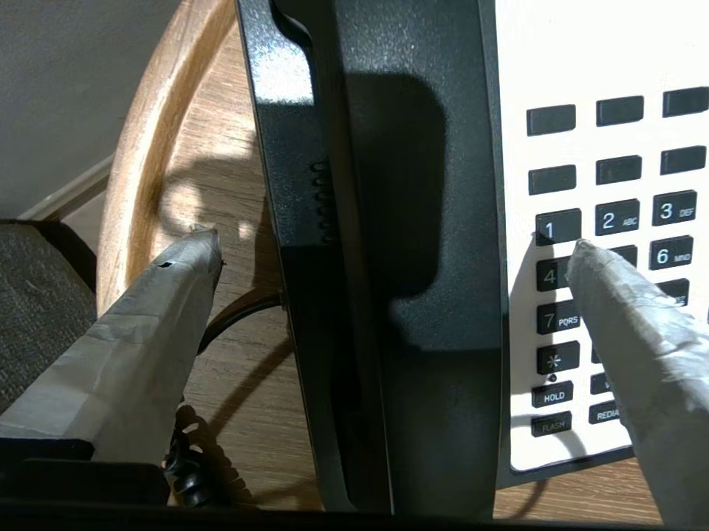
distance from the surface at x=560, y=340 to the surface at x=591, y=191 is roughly 51mm
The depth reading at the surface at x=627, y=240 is 161mm.
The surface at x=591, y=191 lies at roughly 156mm from the camera.
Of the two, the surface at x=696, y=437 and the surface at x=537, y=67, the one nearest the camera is the surface at x=696, y=437.
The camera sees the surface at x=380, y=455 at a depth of 148mm.
